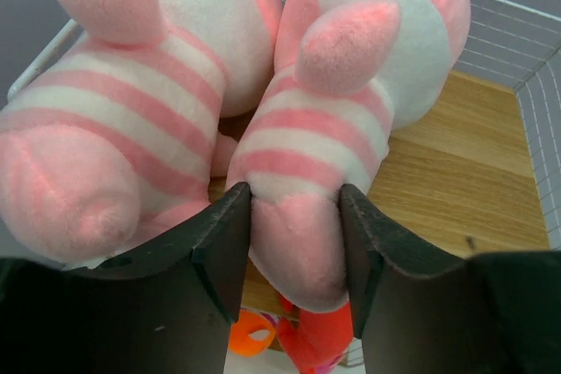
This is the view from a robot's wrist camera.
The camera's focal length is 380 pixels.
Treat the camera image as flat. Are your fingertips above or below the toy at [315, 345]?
above
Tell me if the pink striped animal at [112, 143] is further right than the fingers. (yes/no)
no
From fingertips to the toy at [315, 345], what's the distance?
8 in
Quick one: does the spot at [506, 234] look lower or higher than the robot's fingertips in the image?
lower
